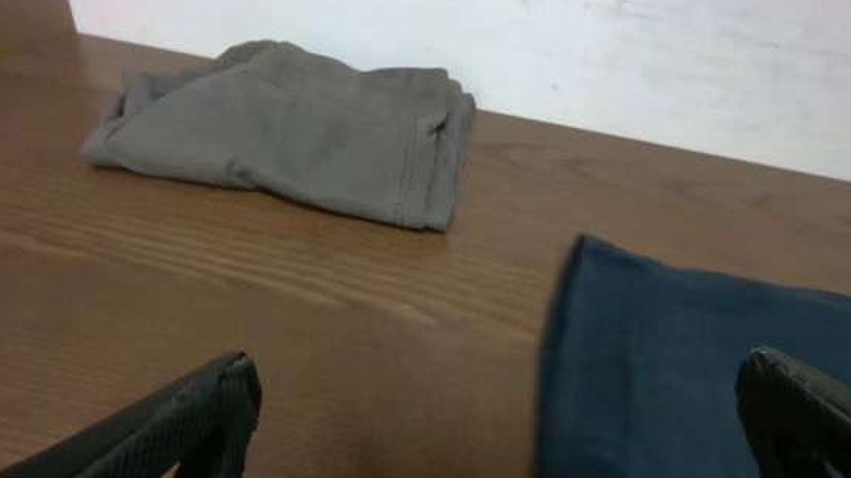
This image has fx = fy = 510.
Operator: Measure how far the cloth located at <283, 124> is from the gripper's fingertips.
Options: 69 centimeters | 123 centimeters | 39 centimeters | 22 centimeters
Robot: 39 centimeters
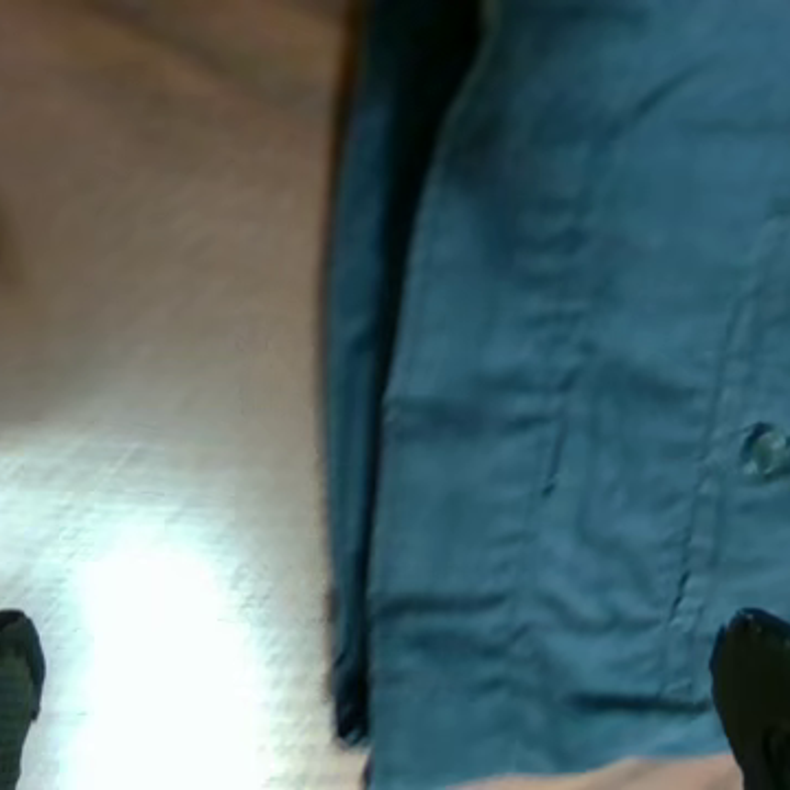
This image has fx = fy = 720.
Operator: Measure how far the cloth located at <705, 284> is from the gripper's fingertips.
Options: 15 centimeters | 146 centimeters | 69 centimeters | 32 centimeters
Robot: 15 centimeters
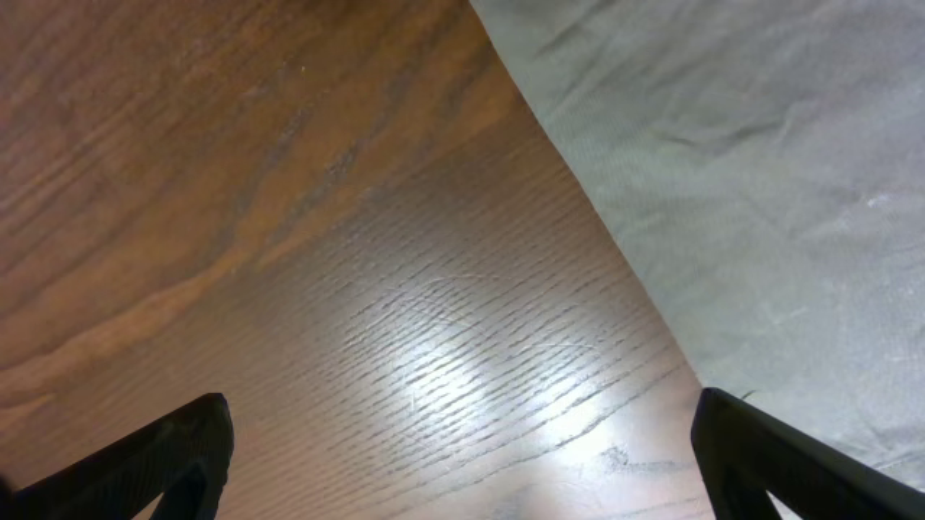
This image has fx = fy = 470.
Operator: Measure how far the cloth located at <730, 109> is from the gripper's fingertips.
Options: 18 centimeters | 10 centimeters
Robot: 18 centimeters
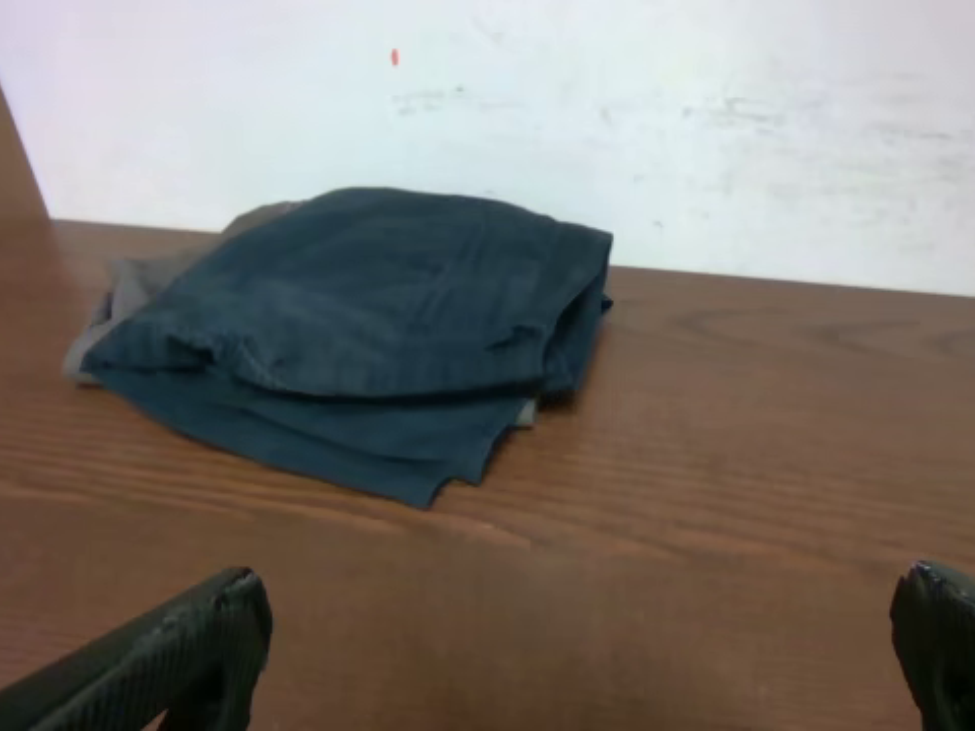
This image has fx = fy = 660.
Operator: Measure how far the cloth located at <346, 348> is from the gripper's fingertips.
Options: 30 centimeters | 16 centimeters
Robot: 30 centimeters
